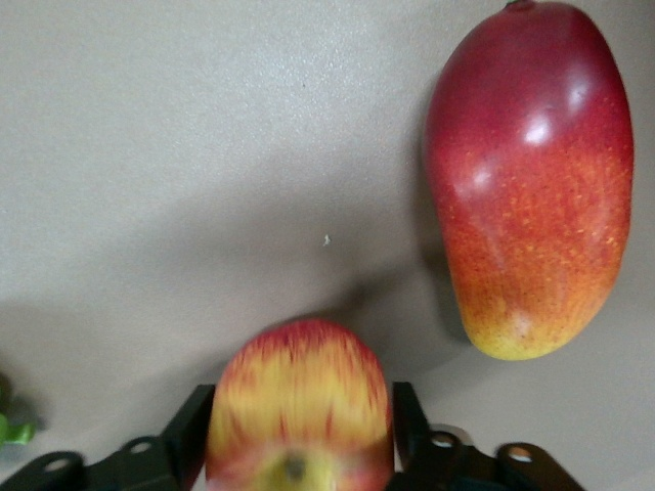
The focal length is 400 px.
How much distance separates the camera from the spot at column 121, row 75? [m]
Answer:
Approx. 0.145 meters.
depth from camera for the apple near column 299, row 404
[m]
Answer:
Approx. 0.121 meters.
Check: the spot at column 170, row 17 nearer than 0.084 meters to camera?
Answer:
No.
